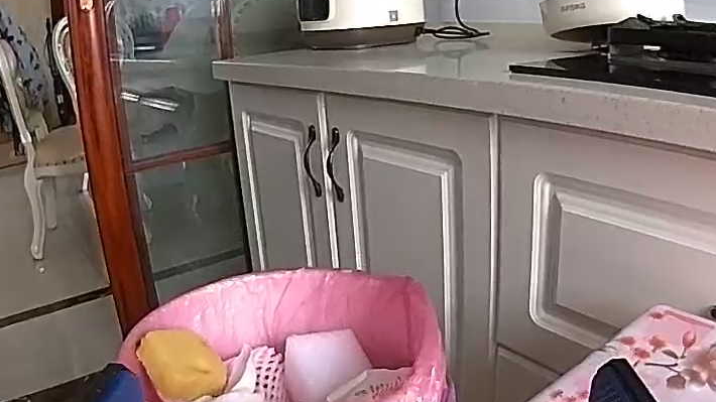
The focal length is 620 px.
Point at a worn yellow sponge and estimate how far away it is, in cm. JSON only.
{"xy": [187, 371], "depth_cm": 43.8}
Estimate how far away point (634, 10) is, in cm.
84.9
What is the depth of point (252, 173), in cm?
134.9
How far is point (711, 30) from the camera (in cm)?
68.9
